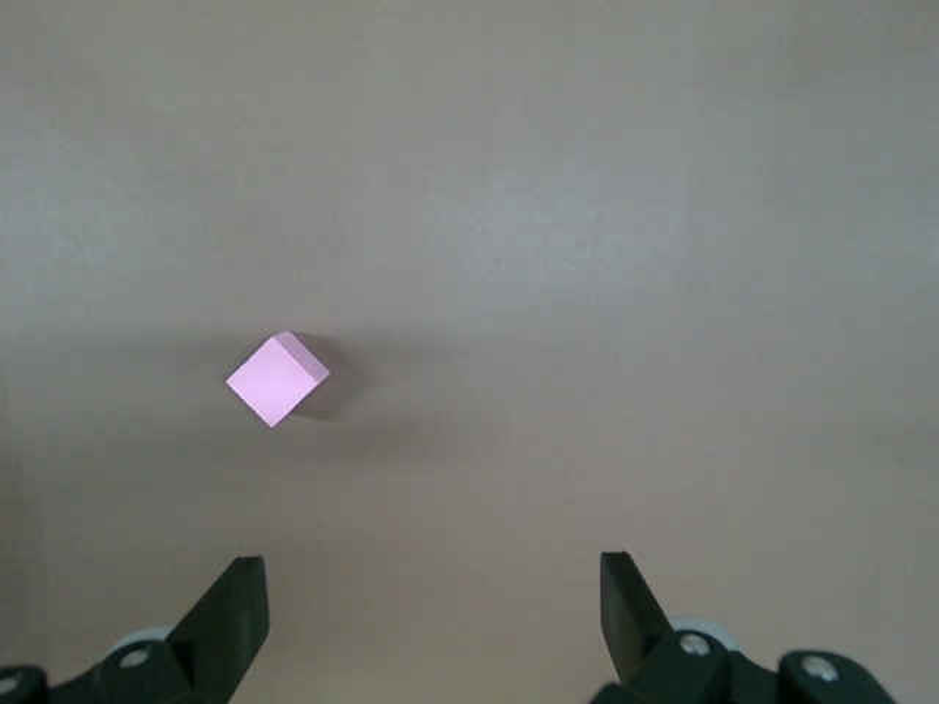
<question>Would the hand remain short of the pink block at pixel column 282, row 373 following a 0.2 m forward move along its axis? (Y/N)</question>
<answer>Y</answer>
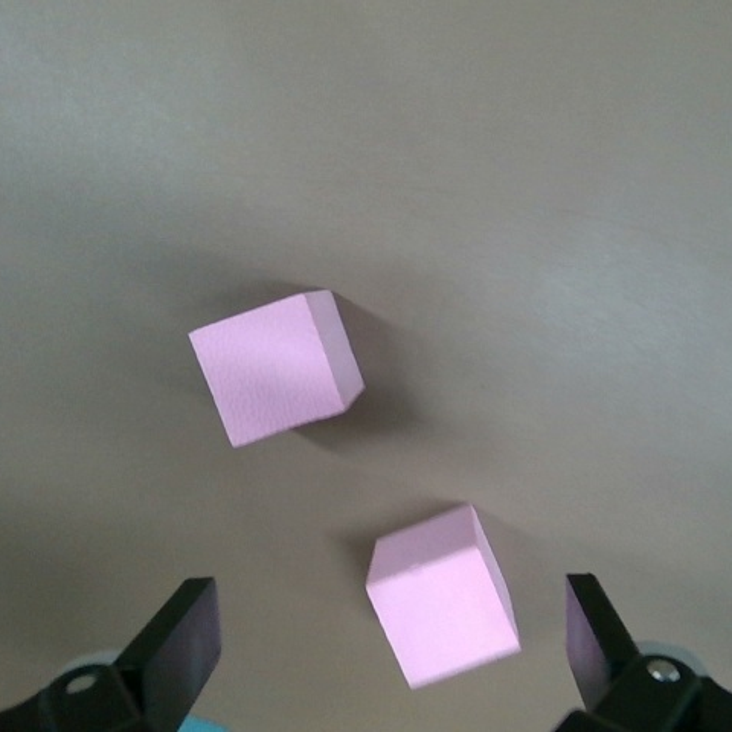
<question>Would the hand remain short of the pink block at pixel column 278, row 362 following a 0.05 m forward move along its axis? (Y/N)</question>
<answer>Y</answer>
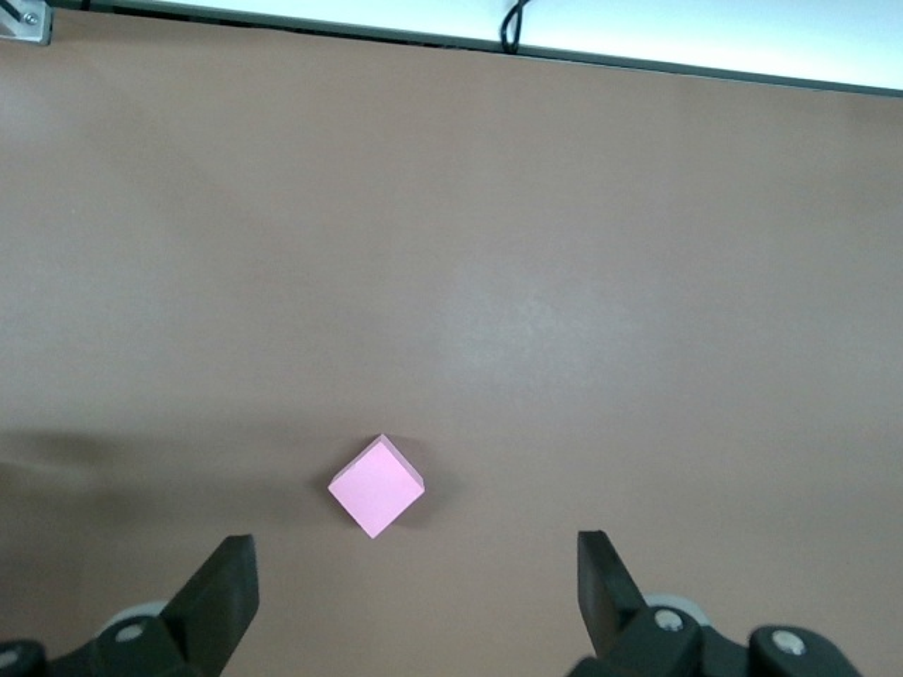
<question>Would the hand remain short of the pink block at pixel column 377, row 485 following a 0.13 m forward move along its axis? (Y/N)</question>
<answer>Y</answer>
